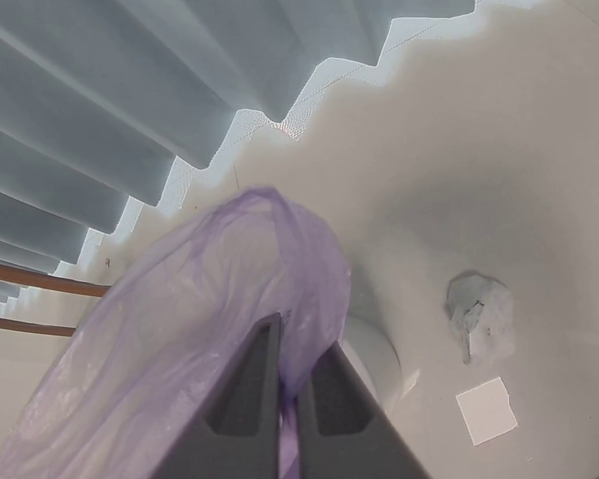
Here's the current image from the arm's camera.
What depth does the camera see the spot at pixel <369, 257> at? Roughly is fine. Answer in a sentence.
Seen from the camera, the spot at pixel <369, 257> lies at a depth of 43 cm.
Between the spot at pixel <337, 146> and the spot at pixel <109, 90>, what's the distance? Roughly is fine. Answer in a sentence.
The distance separating the spot at pixel <337, 146> and the spot at pixel <109, 90> is roughly 39 cm.
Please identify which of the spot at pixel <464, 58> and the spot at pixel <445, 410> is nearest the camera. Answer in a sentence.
From the camera's viewpoint, the closer of the spot at pixel <464, 58> and the spot at pixel <445, 410> is the spot at pixel <445, 410>.
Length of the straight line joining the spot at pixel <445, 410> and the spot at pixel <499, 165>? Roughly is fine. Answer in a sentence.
The distance separating the spot at pixel <445, 410> and the spot at pixel <499, 165> is roughly 33 cm.
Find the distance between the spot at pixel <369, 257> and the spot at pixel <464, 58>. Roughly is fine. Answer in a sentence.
The distance of the spot at pixel <369, 257> from the spot at pixel <464, 58> is about 38 cm.
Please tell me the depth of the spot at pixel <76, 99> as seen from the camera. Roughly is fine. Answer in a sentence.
The distance from the camera to the spot at pixel <76, 99> is 39 cm.
